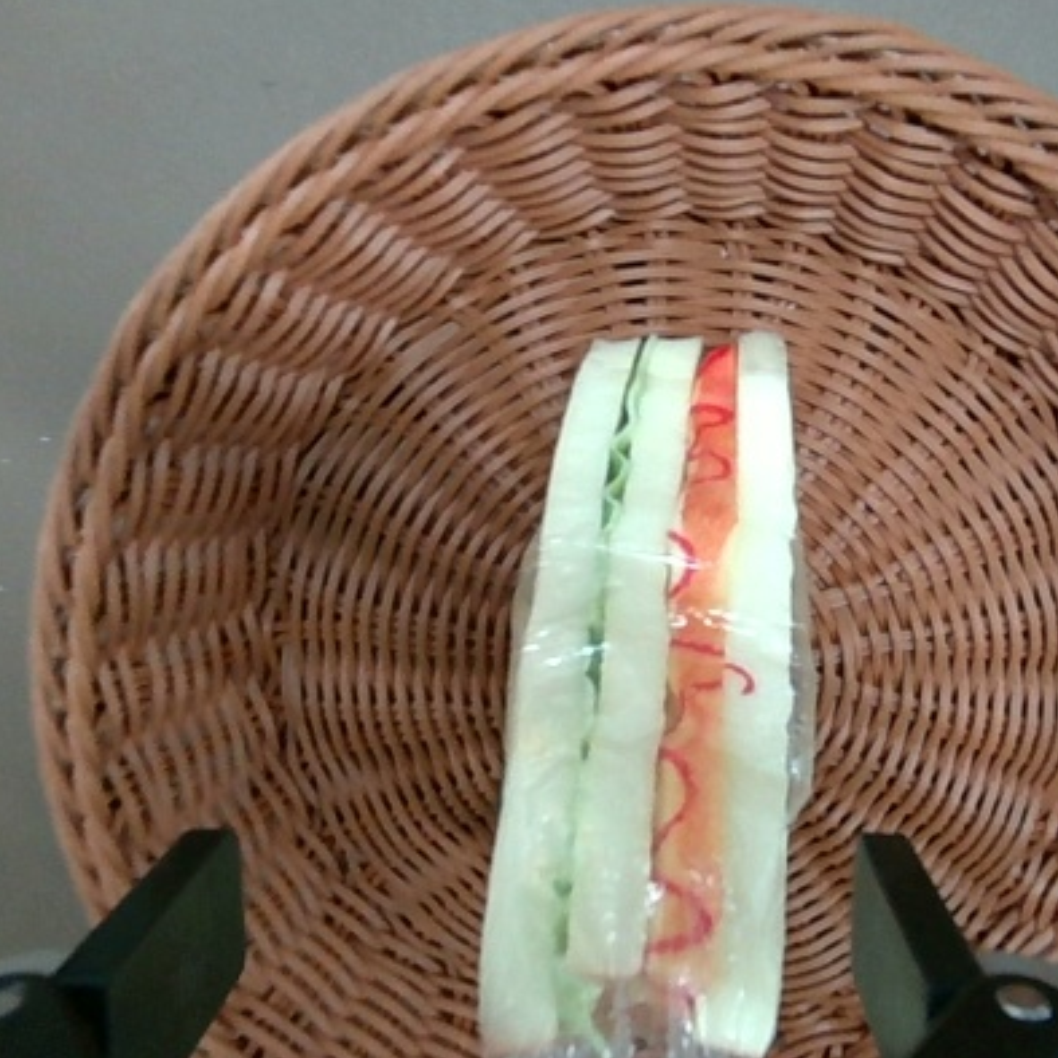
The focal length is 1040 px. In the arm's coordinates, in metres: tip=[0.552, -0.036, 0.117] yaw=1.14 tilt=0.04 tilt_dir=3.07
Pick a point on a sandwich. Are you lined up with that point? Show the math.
Sandwich: at (653, 715)
Going straight down, the gripper lands at: (558, 836)
Error right in the picture ≈ 0.017 m
Error up in the picture ≈ 0.014 m
Picture right, in the arm's axes = (cos(yaw), sin(yaw)) = (cos(1.14), sin(1.14)) = (0.418, 0.909)
Picture up, in the arm's axes = (-sin(yaw), cos(yaw)) = (-0.909, 0.418)
Move = error right × picture right + error up × picture up = 0.017 × (0.418, 0.909) + 0.014 × (-0.909, 0.418) = (-0.006, 0.021) m
Target = tip + move = (0.552, -0.036) + (-0.006, 0.021) = (0.546, -0.015) m
Distance to move = √((-0.006)² + 0.021²) = 0.022 m
Lined up (within 0.02 m)? 0.022 ≥ 0.02, so no
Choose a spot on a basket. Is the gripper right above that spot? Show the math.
Basket: at (304, 533)
Going straight down, the gripper lands at: (558, 836)
Error right in the picture ≈ -0.073 m
Error up in the picture ≈ 0.035 m
Picture right, in the arm's axes = (cos(yaw), sin(yaw)) = (cos(1.14), sin(1.14)) = (0.418, 0.909)
Picture up, in the arm's axes = (-sin(yaw), cos(yaw)) = (-0.909, 0.418)
Move = error right × picture right + error up × picture up = -0.073 × (0.418, 0.909) + 0.035 × (-0.909, 0.418) = (-0.062, -0.052) m
Target = tip + move = (0.552, -0.036) + (-0.062, -0.052) = (0.490, -0.088) m
Distance to move = √((-0.062)² + (-0.052)²) = 0.081 m
Lined up (within 0.02 m)? 0.081 ≥ 0.02, so no
